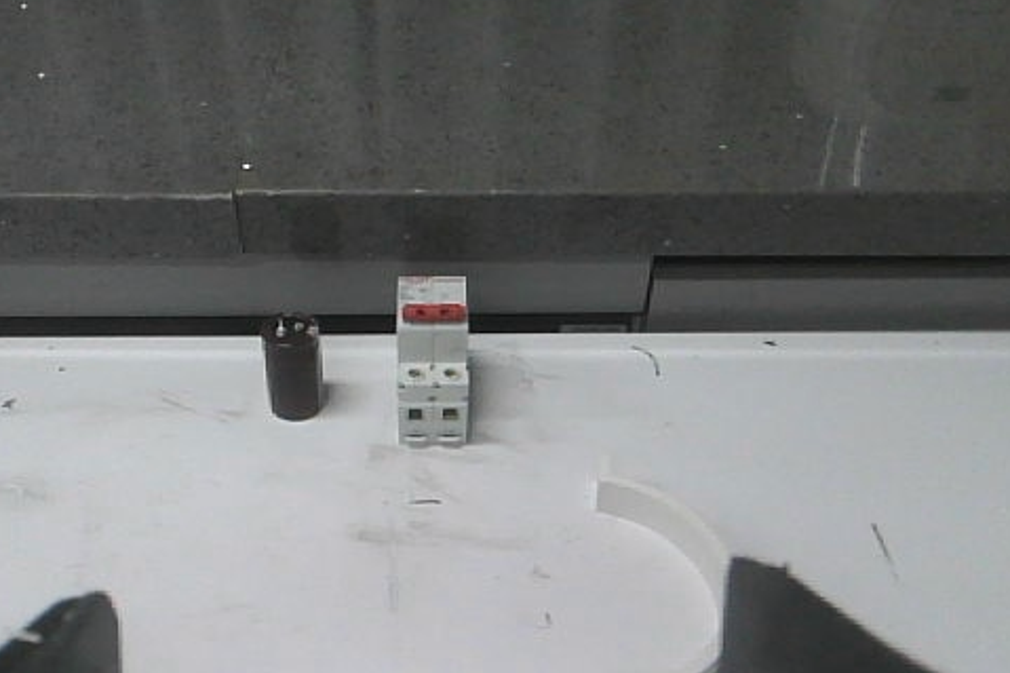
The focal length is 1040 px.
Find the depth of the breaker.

Depth: 510 millimetres.

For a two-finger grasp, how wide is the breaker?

Looks like 34 millimetres.

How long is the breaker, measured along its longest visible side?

I make the breaker about 85 millimetres.

